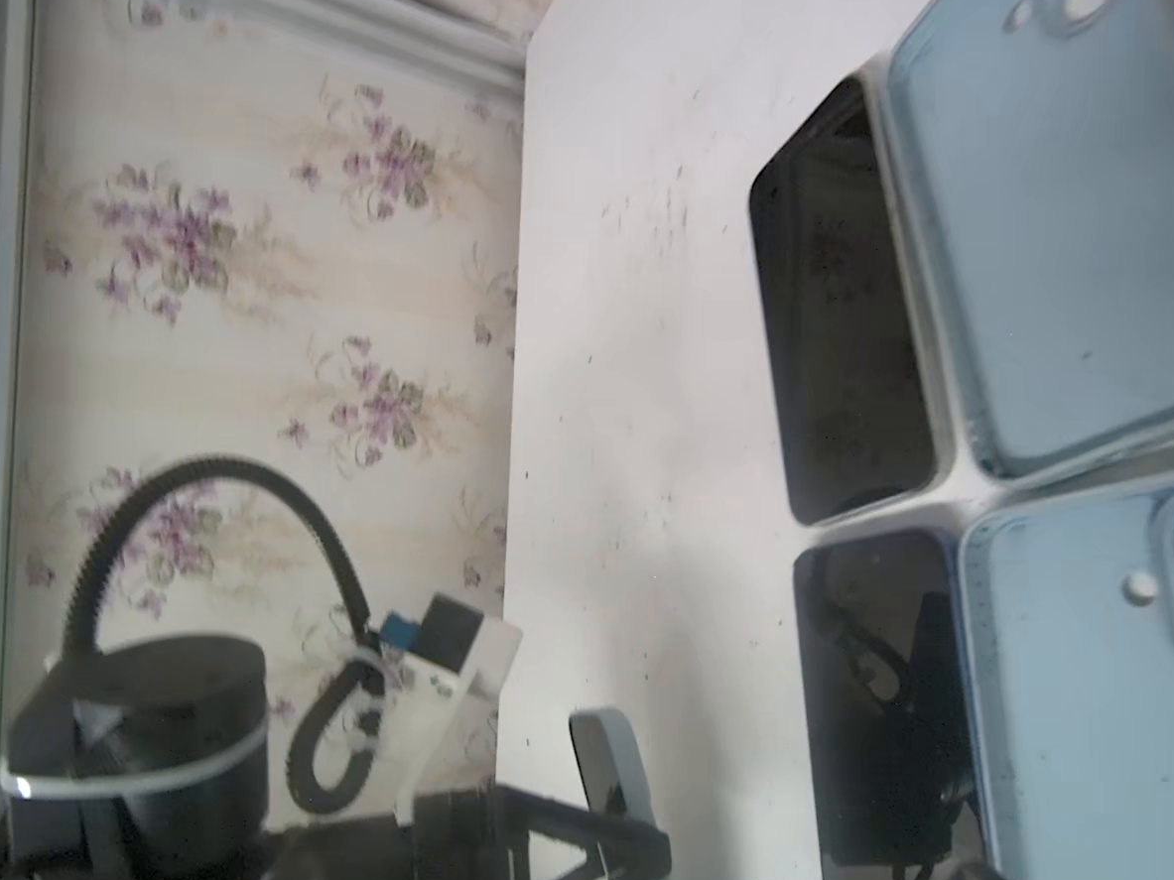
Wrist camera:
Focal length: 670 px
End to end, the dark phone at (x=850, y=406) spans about 5.7 inches.
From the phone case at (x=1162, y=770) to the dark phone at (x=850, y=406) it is 5.3 inches.
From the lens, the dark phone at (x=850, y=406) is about 9.5 inches away.
